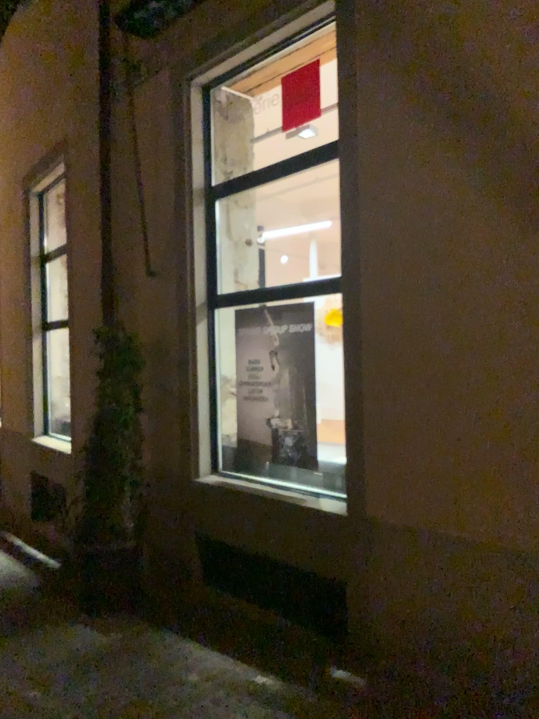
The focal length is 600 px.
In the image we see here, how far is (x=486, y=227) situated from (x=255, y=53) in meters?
2.25

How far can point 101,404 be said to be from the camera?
463 cm

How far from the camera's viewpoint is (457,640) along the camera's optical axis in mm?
2959

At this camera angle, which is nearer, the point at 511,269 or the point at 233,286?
the point at 511,269

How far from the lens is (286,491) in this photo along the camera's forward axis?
13.1ft

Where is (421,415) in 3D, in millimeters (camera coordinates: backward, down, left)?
(-3113, 330, -789)

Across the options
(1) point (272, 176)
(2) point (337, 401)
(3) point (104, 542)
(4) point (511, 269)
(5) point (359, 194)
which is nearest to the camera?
(4) point (511, 269)

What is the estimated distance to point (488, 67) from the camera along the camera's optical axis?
2828mm

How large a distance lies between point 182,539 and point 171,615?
1.86ft

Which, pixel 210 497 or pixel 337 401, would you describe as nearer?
pixel 337 401

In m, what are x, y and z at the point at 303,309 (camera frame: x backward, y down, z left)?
(-4.11, -0.29, -0.24)

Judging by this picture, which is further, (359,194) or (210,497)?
(210,497)

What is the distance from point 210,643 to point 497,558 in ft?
6.31

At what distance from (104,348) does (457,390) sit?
111 inches

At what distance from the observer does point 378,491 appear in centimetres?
331

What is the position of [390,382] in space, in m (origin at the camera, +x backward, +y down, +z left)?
(-3.26, 0.16, -0.66)

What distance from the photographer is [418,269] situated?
3.12m

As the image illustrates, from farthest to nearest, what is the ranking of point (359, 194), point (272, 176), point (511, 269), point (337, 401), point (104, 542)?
point (104, 542) → point (272, 176) → point (337, 401) → point (359, 194) → point (511, 269)

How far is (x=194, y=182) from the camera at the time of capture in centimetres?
471

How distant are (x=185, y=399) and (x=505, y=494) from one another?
268cm

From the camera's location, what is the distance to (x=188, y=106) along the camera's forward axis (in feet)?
15.5

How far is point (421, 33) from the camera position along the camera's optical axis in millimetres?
3090

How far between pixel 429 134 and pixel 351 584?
2481 millimetres
